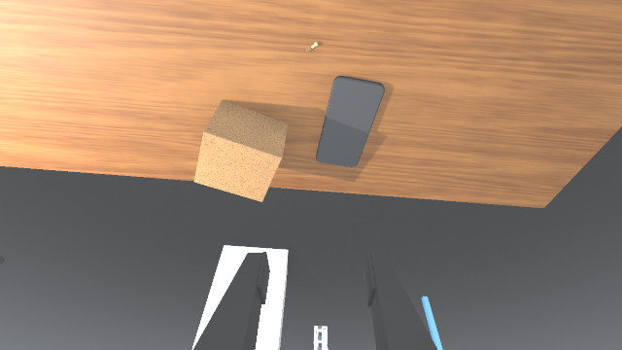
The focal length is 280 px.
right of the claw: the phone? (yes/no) yes
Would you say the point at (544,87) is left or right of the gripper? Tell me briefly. It's right for the point at (544,87).
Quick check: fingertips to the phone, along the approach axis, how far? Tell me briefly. Approximately 29.3 cm.
